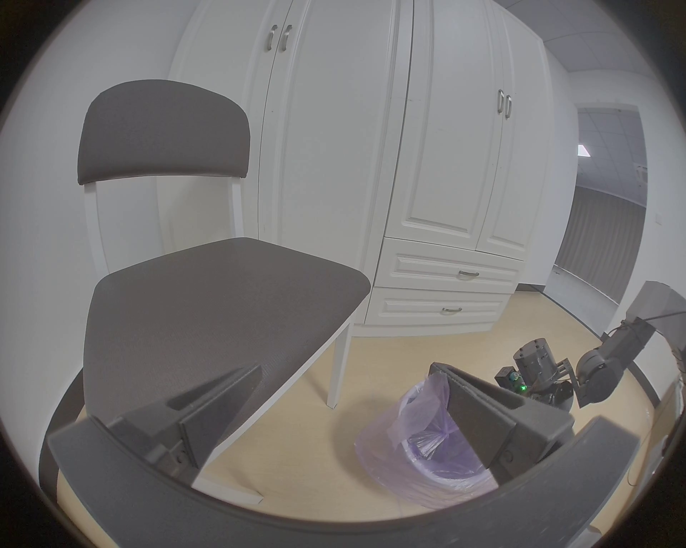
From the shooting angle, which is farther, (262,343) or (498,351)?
(498,351)

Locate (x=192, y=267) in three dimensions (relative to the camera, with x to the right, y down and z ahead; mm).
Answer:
(-241, -12, 245)

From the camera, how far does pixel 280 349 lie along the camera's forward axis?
0.146m

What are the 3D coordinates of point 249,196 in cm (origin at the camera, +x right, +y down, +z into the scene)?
(-27.8, -23.3, 49.3)

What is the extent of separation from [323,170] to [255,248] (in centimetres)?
30.3

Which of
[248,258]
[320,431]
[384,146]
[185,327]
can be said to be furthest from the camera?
[384,146]

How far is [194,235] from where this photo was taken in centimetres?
50.8

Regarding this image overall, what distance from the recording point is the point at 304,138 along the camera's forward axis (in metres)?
0.439

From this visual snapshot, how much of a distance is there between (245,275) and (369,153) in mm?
469

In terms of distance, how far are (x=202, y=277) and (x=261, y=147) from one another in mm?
422

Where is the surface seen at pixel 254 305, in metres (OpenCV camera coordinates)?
(-0.097, 0.034, 0.189)

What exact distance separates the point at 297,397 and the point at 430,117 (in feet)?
3.141

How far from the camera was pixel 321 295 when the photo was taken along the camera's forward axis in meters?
0.230

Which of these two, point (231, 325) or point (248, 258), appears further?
point (248, 258)

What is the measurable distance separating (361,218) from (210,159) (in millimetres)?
428

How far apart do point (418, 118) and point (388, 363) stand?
2.795 ft

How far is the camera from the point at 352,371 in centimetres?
61.7

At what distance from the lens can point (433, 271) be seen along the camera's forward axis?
65.5 centimetres

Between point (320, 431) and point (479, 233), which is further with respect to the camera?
point (479, 233)

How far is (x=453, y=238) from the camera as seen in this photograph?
60.6cm

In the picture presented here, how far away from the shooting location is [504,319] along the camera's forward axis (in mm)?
1001

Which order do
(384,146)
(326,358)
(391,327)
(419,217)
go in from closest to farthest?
(384,146) → (419,217) → (326,358) → (391,327)

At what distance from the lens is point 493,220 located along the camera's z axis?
59.1 cm
